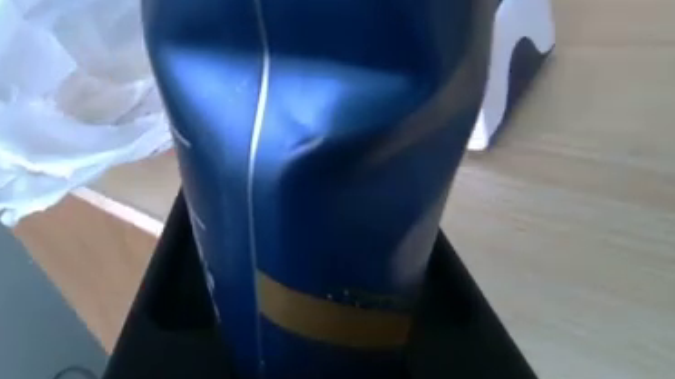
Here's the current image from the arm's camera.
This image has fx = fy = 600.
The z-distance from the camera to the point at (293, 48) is 49 millimetres.
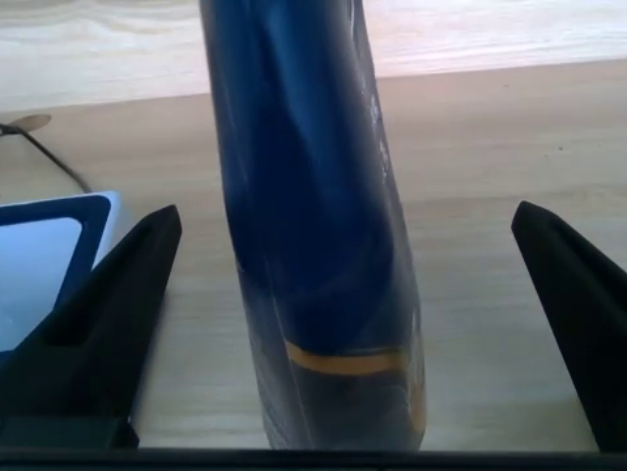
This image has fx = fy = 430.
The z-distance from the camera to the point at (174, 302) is 237 millimetres.
